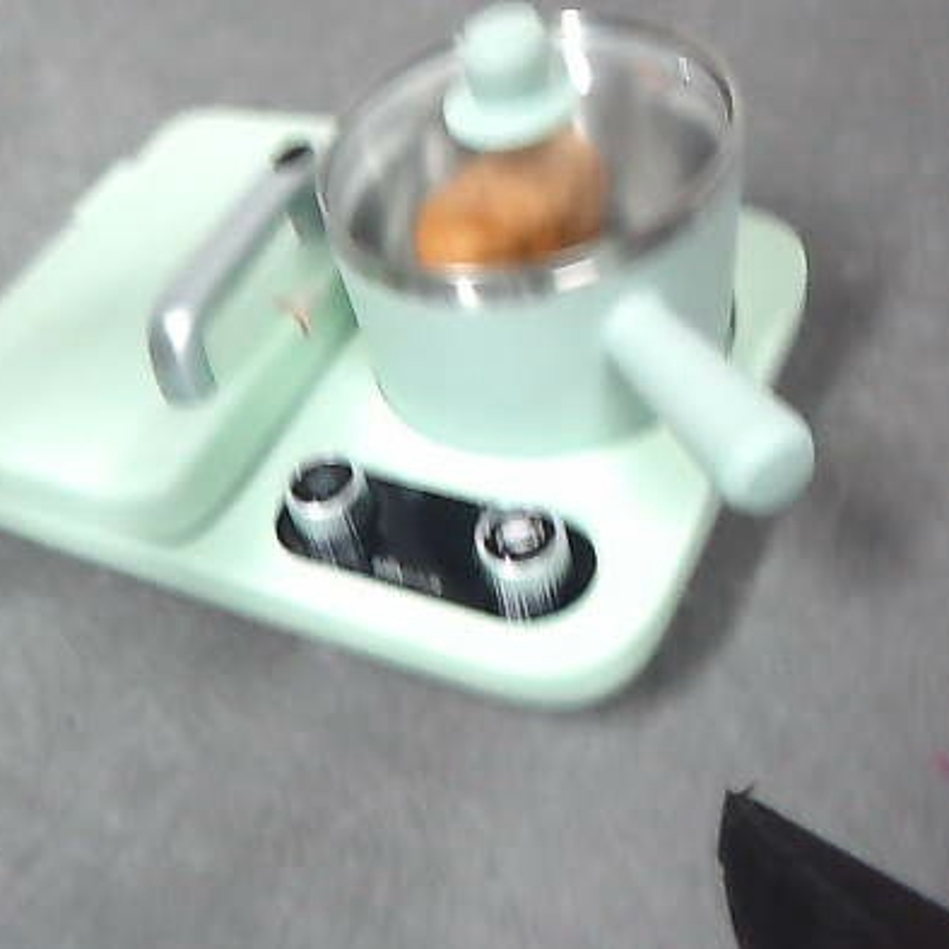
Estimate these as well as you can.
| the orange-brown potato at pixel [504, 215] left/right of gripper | right |
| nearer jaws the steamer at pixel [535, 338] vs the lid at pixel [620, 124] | steamer |
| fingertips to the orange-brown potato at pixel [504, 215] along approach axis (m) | 0.32 |
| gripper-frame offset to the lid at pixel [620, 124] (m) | 0.10 right; 0.08 up; 0.35 forward |
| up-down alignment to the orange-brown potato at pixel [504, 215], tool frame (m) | 0.05 up |
